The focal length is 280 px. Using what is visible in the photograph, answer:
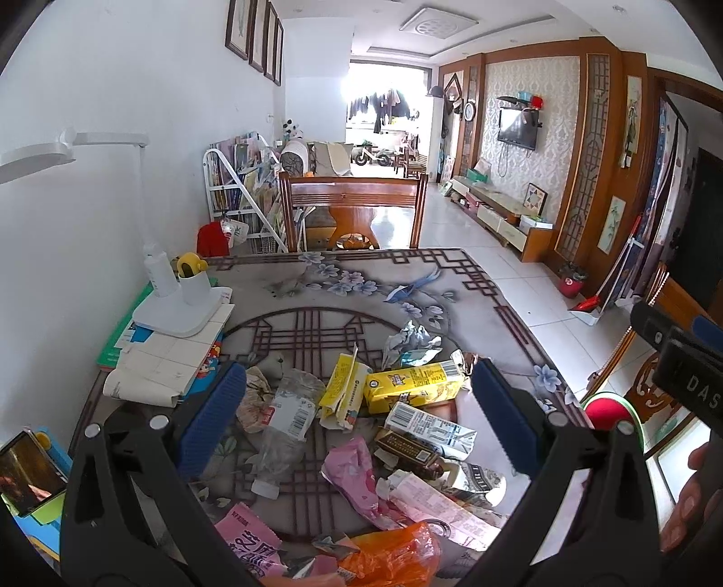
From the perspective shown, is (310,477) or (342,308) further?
(342,308)

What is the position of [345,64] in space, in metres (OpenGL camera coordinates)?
(-0.187, 2.803, -2.747)

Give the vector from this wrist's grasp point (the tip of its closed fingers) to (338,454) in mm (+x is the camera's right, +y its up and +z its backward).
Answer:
(-24, -158, -138)

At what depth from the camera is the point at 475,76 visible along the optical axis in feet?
10.129

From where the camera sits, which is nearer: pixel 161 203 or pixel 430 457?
pixel 430 457

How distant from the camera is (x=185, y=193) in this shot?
0.811 m

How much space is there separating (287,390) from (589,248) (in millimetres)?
2685

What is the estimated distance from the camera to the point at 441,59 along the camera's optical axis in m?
3.580

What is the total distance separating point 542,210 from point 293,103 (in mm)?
3273

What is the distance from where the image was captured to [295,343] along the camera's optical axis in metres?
0.478

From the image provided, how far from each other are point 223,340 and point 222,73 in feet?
4.225

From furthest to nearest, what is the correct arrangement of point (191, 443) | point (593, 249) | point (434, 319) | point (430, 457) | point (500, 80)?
point (500, 80), point (593, 249), point (434, 319), point (430, 457), point (191, 443)

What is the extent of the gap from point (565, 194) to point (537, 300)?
3.790ft

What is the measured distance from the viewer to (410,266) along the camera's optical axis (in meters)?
0.718

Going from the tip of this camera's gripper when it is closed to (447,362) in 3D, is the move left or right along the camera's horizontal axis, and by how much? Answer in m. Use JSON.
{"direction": "right", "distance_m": 0.126}

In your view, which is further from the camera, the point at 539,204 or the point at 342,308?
the point at 539,204

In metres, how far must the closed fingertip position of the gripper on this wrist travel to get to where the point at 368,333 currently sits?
0.382

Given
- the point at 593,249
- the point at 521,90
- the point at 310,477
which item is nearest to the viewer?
the point at 310,477

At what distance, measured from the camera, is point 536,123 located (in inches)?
87.00

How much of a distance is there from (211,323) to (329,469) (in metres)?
0.347

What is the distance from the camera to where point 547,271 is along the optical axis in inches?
90.12

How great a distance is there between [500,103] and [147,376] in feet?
13.751

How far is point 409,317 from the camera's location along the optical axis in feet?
1.797

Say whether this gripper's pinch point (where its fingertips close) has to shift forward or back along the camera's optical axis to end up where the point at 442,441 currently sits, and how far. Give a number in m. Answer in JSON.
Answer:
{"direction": "forward", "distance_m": 0.145}

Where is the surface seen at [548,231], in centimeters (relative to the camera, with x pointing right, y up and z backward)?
(188.1, 51.2, -227.8)

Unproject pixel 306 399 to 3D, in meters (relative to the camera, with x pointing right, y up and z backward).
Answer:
(-0.065, -0.141, -0.313)

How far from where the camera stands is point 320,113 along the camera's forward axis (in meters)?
3.174
